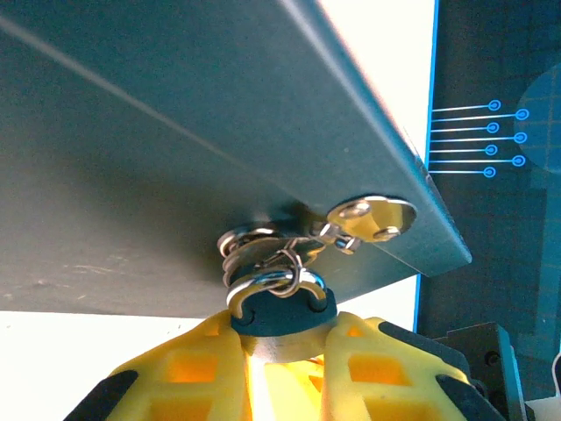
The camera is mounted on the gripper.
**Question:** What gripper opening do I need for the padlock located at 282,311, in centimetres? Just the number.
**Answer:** 2.5

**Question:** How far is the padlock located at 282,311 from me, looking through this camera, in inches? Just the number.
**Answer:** 3.2

